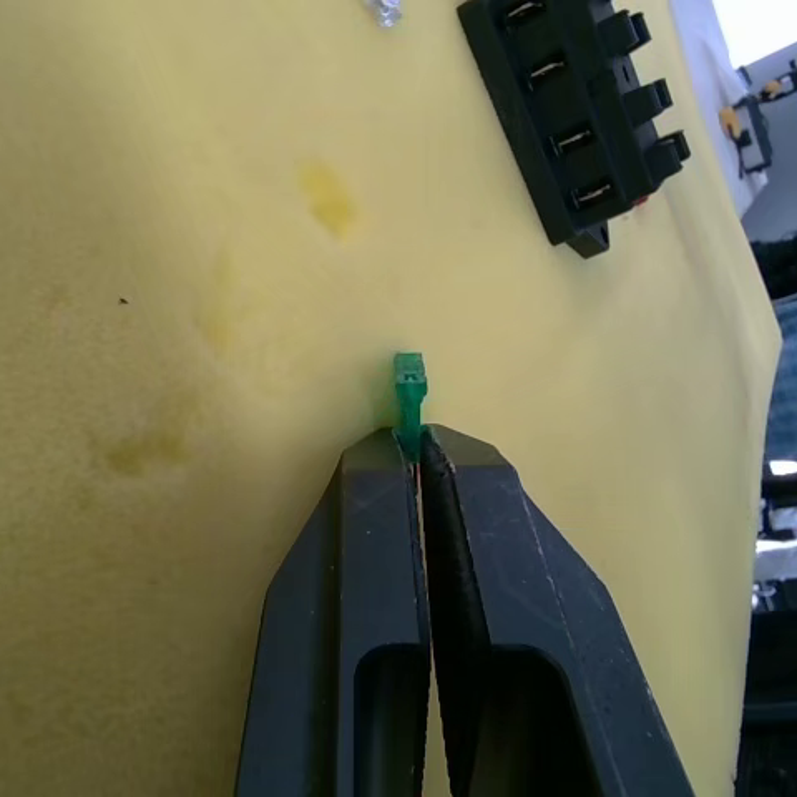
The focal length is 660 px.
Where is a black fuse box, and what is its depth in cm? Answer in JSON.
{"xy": [573, 107], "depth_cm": 16.1}
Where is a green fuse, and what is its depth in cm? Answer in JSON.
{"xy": [410, 386], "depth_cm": 9.7}
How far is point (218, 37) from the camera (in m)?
0.09
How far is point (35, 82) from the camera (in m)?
0.07
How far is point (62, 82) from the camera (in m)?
0.07
